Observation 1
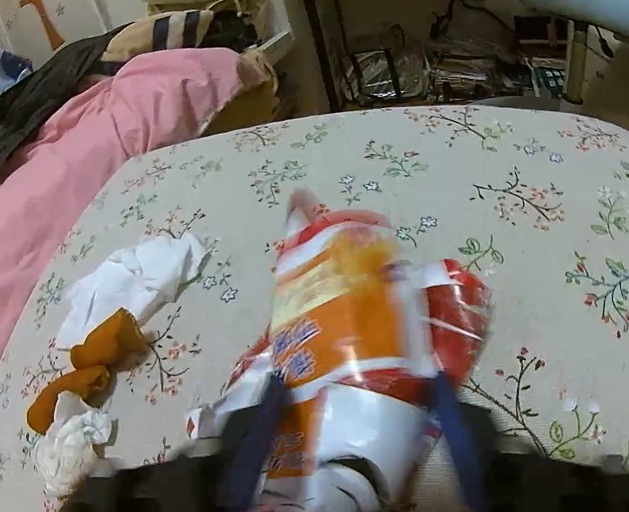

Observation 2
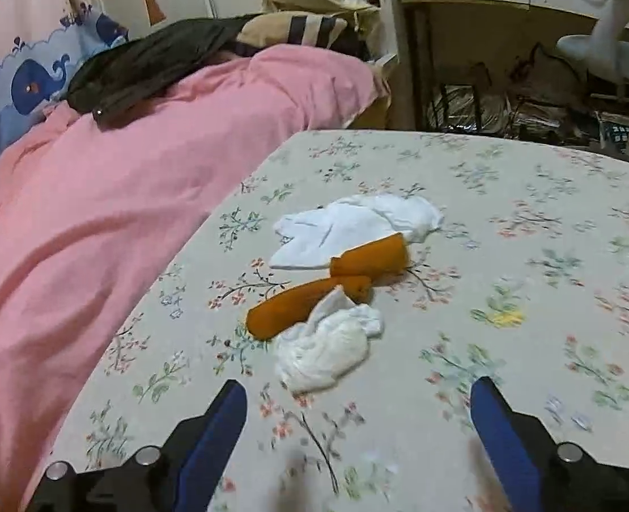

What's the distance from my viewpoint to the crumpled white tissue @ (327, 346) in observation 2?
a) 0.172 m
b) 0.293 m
a

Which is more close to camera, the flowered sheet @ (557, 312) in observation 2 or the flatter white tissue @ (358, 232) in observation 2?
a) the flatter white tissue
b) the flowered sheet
b

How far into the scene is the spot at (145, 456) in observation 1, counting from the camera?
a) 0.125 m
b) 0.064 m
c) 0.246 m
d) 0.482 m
a

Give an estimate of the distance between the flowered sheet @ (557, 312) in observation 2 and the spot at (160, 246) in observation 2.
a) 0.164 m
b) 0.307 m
b

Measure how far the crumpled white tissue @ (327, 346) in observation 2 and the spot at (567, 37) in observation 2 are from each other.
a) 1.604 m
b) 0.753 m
b

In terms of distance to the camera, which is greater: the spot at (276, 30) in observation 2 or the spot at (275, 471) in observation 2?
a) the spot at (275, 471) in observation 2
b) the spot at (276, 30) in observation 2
b

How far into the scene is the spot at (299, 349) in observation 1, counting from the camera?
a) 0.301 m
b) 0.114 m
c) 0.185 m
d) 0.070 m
b

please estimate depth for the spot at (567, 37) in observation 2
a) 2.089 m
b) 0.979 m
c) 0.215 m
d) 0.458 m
d

